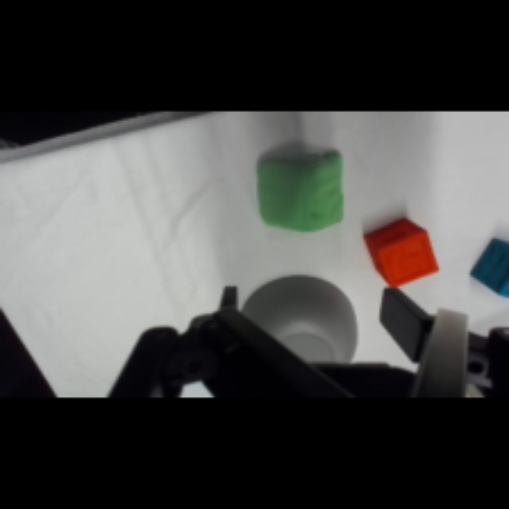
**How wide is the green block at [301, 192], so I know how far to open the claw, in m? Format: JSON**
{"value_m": 0.095}

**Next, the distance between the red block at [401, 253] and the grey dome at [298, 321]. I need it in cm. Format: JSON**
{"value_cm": 14.2}

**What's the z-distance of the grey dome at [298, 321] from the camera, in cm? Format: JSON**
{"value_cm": 34.0}

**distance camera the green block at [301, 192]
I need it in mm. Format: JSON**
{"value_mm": 309}

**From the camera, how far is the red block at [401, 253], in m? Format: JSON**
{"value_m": 0.311}

